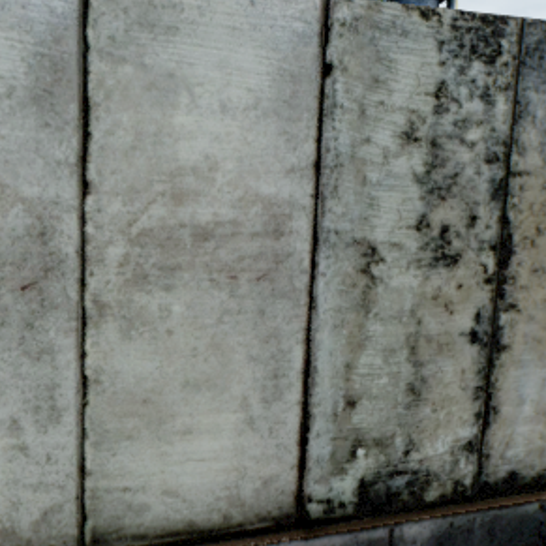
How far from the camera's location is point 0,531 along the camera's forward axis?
117 inches

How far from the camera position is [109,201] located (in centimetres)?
284

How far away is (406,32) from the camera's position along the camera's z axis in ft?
10.7

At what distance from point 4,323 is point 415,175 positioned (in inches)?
91.4

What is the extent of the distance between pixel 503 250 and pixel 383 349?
3.16 feet

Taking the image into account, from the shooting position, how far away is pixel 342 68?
10.3 feet

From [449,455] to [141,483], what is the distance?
192cm

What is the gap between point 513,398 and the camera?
4040 millimetres

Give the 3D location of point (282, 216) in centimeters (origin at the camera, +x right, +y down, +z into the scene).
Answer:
(4, -31, 319)

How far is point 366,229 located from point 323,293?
1.41ft

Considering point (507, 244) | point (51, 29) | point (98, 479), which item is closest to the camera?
point (51, 29)

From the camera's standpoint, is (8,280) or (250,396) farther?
(250,396)

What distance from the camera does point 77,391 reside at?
2.97m

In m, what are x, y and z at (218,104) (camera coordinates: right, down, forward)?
(-0.28, -0.85, 2.94)

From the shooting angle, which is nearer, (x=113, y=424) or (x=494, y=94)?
(x=113, y=424)

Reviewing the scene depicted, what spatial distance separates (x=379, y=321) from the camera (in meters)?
3.56

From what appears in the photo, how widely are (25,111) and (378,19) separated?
1.88 meters

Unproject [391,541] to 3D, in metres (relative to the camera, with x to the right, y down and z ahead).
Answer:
(0.69, 1.61, 3.85)

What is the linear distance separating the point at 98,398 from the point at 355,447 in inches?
61.0

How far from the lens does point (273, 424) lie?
343 centimetres

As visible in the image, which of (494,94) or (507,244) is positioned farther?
(507,244)

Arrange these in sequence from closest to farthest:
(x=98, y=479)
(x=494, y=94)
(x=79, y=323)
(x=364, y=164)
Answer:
(x=79, y=323)
(x=98, y=479)
(x=364, y=164)
(x=494, y=94)

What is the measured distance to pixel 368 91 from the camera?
3.24m
